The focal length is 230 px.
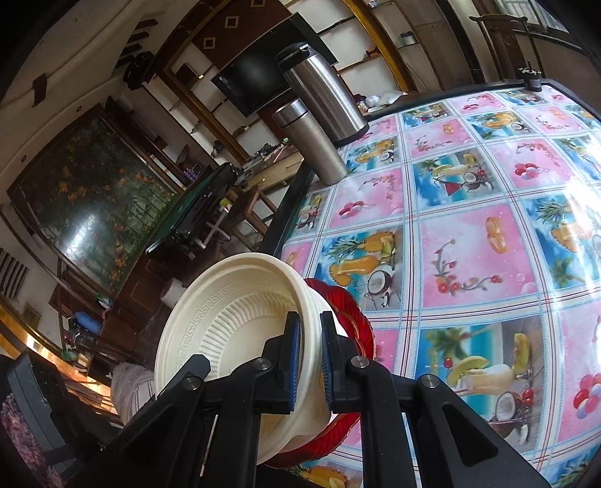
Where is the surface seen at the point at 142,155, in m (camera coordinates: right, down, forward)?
(-2.342, -1.459, 2.444)

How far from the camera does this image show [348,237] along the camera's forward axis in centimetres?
33.1

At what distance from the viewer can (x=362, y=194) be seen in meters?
0.376

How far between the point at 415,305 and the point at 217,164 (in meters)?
3.312

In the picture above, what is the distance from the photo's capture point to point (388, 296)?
0.777 feet

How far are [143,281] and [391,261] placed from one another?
2875 millimetres

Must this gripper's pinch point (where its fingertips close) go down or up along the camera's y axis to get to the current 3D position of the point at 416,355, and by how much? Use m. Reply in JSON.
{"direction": "down", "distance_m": 0.052}

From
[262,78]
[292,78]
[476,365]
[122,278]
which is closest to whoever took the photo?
[476,365]

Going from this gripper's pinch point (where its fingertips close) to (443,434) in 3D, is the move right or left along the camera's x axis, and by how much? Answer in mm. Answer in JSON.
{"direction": "right", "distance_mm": 36}

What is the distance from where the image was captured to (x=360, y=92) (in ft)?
6.199

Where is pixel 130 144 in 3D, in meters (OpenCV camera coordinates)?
(-2.509, -1.614, 2.267)

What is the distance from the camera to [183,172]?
2927 mm

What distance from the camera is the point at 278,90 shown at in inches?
76.98

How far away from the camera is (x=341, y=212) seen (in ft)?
1.237

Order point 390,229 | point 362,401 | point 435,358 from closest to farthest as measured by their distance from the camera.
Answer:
point 362,401
point 435,358
point 390,229

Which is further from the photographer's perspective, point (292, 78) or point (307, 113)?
point (292, 78)

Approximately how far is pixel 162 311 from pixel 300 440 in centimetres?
278.2

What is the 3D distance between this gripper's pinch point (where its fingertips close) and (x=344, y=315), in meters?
0.082

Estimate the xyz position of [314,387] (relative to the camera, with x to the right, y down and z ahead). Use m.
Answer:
(0.003, 0.054, 0.086)

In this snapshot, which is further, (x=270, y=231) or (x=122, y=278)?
(x=122, y=278)

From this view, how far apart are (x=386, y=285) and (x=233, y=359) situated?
17.6cm

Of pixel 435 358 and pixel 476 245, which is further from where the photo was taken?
pixel 476 245

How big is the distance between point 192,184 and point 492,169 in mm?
3466

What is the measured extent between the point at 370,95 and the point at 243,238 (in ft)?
6.236

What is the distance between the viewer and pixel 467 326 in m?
0.165

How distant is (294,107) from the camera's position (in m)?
0.350

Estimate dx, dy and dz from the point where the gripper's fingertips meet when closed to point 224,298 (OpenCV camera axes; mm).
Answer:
(-68, -4, 48)
